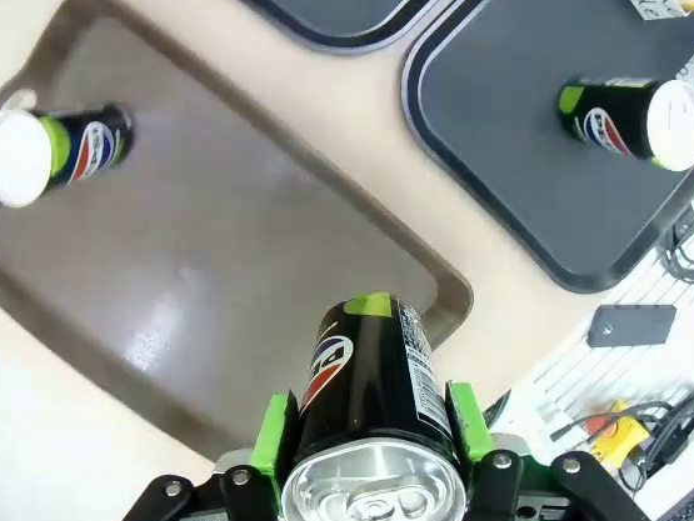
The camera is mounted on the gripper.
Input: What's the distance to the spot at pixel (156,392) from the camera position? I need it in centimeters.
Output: Roughly 38.7 cm
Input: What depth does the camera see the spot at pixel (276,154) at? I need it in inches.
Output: Roughly 12.3 in
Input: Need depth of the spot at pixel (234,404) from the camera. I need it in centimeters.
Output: Roughly 39.6 cm
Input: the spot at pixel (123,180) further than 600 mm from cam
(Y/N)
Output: N
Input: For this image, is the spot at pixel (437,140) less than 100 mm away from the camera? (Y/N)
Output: N
